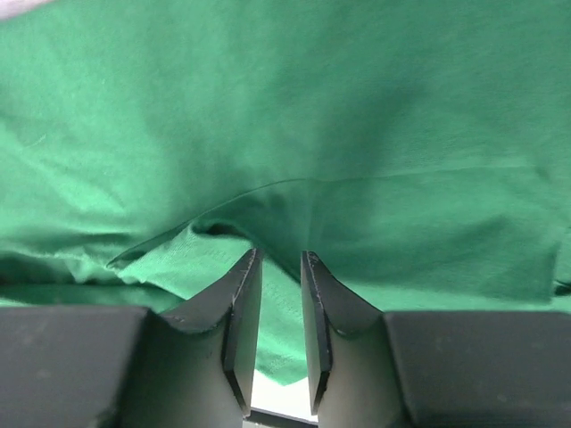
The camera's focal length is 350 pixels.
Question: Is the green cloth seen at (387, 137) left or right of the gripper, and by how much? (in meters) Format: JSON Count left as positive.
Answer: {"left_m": -0.039}

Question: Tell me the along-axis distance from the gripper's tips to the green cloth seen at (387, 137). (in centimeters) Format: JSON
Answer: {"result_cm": 1.9}

